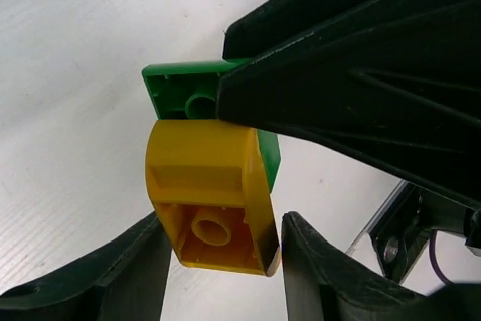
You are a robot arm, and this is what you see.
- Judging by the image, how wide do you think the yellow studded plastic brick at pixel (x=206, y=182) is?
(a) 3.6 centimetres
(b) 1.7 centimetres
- a
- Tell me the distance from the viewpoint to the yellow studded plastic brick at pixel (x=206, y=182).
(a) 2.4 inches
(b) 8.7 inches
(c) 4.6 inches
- c
